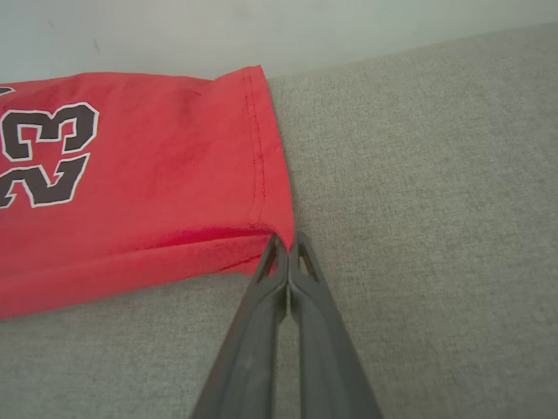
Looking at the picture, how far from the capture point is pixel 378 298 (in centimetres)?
11.6

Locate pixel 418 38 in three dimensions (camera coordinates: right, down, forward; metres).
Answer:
(0.162, -0.198, 0.316)

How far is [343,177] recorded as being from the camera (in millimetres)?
154

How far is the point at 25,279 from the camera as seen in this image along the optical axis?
15.5cm

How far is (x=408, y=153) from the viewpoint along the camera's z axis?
15.2 cm

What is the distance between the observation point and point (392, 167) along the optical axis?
150mm

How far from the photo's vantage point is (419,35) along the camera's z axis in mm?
313

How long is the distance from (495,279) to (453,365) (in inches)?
1.53

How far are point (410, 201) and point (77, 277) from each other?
171mm

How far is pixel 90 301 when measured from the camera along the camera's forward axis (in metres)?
0.151

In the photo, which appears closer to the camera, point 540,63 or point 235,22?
point 540,63

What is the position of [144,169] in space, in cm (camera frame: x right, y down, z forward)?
(-8.6, -2.6, 18.8)

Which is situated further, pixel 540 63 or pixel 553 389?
pixel 540 63

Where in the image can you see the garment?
(101, 192)

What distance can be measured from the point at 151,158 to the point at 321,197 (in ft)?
0.381

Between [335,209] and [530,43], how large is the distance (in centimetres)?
19.8

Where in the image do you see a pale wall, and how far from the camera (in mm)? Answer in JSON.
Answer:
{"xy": [217, 29], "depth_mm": 320}

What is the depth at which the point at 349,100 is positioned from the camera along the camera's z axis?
0.191m

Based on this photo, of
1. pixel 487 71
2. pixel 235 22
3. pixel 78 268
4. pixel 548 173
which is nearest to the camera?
pixel 548 173
